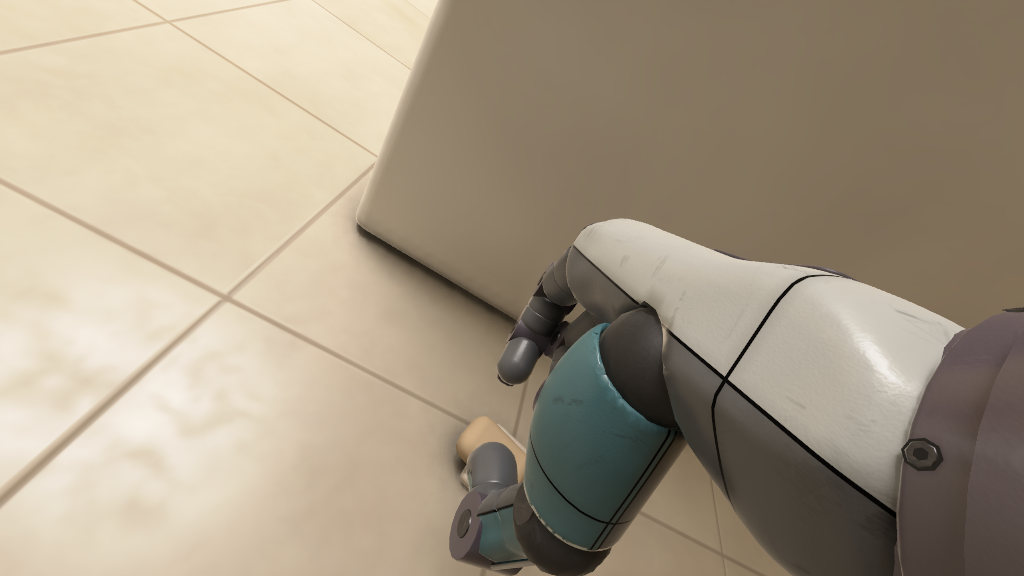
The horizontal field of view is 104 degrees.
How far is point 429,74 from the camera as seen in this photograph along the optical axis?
340mm

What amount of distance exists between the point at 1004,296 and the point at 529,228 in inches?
16.90

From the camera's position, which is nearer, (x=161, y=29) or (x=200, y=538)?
(x=200, y=538)

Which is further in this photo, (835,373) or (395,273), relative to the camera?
(395,273)

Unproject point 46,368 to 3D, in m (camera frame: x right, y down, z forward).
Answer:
(-0.308, 0.053, 0.267)

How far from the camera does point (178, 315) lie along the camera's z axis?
0.33 metres

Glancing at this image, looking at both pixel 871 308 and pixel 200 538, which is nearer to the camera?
pixel 871 308

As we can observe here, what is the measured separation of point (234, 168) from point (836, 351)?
0.53 m

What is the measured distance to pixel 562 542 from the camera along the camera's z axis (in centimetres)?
10.7

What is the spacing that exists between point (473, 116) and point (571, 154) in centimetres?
9.3

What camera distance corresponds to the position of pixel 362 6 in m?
0.83

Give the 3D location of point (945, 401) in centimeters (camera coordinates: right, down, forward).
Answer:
(5.5, 1.4, 5.1)

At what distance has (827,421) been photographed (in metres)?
0.06

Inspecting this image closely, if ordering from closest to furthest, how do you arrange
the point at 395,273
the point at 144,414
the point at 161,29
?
the point at 144,414
the point at 395,273
the point at 161,29

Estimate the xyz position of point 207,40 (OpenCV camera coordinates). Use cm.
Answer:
(-39.9, -32.5, 52.9)

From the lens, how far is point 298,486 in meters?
0.30

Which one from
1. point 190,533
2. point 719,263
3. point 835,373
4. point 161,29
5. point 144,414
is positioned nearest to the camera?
point 835,373

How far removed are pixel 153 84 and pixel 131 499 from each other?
43.3 centimetres

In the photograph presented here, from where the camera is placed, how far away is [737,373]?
7.2 cm

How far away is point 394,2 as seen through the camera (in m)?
0.92

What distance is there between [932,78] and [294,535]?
0.54m

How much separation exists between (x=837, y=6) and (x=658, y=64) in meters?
0.11

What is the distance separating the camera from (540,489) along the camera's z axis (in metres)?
0.11
